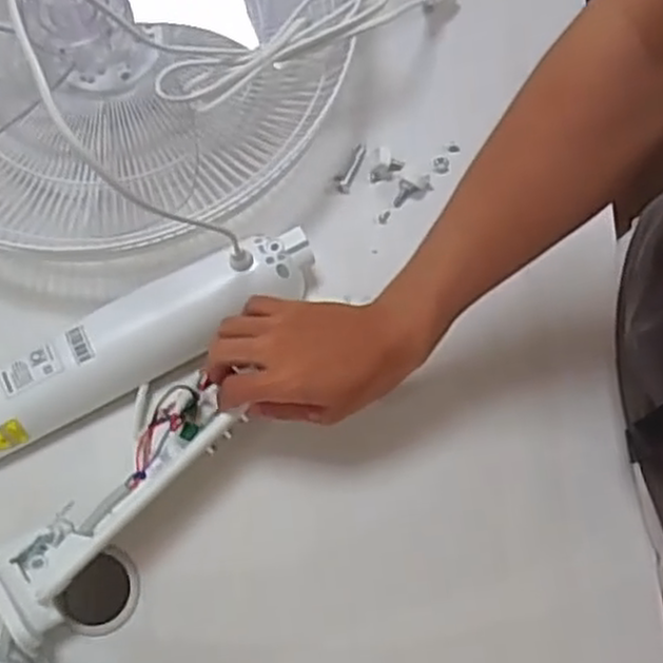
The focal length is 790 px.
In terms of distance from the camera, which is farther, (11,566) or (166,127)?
(166,127)

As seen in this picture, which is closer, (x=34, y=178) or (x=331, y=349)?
(x=331, y=349)

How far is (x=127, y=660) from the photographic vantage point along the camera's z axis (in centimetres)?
57.6

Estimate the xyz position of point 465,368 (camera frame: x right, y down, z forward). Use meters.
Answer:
(0.111, 0.033, 0.683)

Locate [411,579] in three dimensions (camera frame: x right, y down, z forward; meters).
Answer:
(0.062, 0.200, 0.634)

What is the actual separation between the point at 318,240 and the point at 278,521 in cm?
24.1

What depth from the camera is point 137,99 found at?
0.70 m

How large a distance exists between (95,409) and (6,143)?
241mm

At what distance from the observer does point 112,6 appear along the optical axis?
668mm

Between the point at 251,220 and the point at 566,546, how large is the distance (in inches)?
14.74

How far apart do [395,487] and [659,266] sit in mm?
260

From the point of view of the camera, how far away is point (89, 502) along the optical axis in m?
0.75

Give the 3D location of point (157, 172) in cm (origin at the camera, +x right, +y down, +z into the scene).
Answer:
(-14.8, -13.2, 66.4)

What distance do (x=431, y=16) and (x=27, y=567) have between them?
585 millimetres

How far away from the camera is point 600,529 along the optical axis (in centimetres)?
64.4

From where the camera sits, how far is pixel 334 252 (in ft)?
2.26

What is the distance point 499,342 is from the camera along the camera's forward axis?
0.69 m

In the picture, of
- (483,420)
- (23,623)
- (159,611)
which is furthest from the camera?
(483,420)

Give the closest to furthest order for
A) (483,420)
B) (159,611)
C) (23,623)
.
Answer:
(23,623) < (159,611) < (483,420)

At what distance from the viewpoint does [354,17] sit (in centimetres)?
63.9

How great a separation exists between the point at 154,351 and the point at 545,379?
324 mm

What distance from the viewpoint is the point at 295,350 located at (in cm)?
53.8

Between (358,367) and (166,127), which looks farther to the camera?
(166,127)
